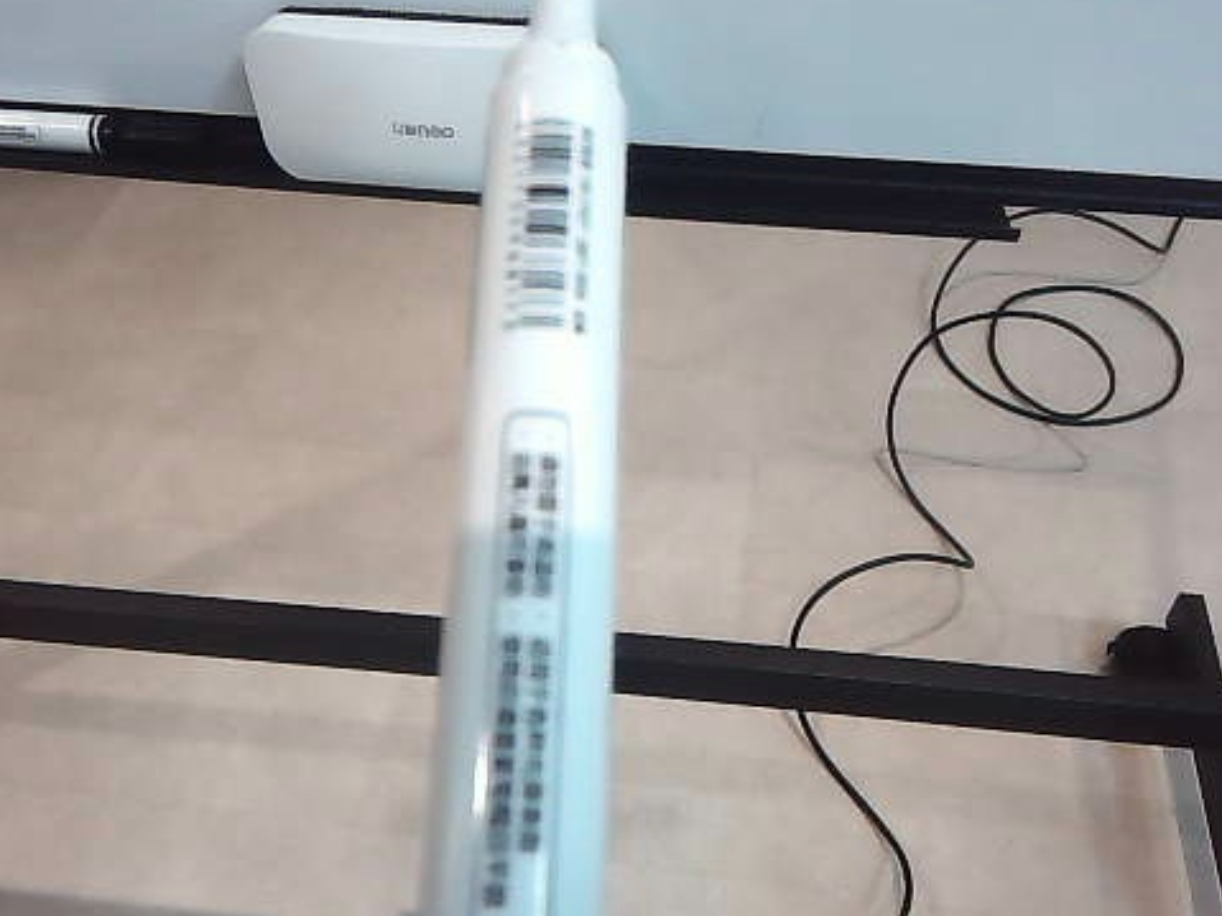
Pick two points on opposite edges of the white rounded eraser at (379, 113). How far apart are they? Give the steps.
Real size ≈ 6.0 cm
Opposite edges: (376, 183), (385, 10)
Apparent size = sqrt((385 - 376)^2 + (183 - 10)^2) = 173 px
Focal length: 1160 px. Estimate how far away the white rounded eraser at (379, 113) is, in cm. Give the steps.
Depth = focal length * real size / apparent size = 1160 * 6.0 / 173 = 40.2 cm
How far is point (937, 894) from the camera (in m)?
0.946
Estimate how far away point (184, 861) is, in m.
0.983
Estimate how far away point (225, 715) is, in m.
1.073
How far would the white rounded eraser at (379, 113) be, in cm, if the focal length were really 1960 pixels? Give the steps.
Depth = focal length * real size / apparent size = 1960 * 6.0 / 173 = 68.0 cm
